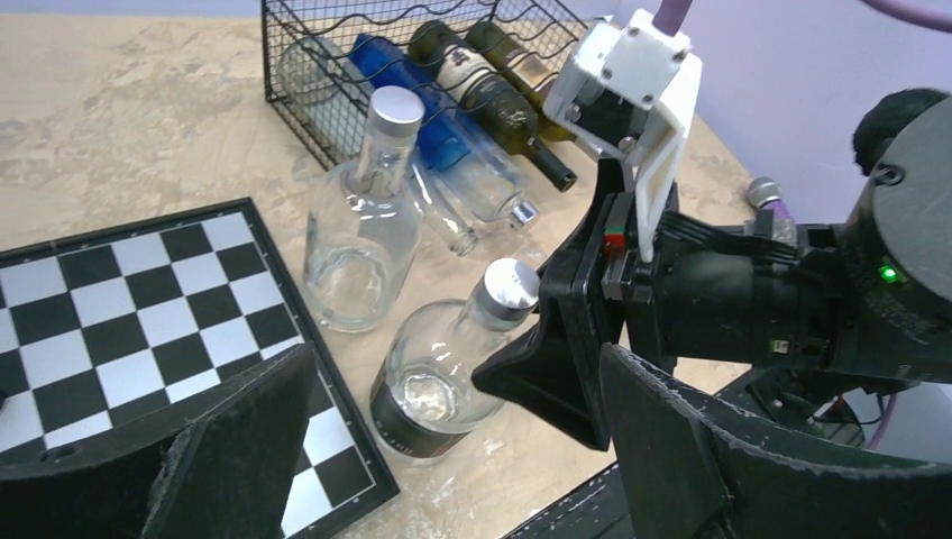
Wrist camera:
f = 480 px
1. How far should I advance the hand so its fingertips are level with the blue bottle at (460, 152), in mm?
387 mm
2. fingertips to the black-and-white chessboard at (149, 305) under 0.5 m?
yes
